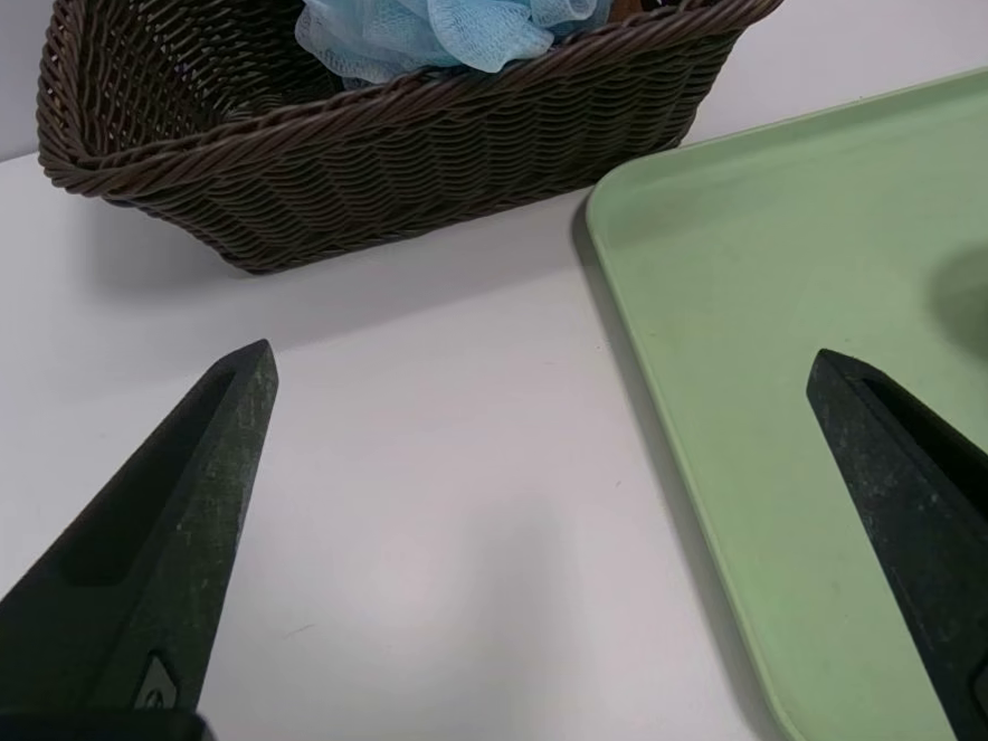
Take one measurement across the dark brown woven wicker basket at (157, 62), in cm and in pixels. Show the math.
Actual span ≈ 27.3 cm
Opposite edges: (38, 126), (689, 126)
Span in the image = 689 − 38 = 651 px
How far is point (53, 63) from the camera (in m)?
0.30
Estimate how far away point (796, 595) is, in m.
0.23
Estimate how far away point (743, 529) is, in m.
0.25
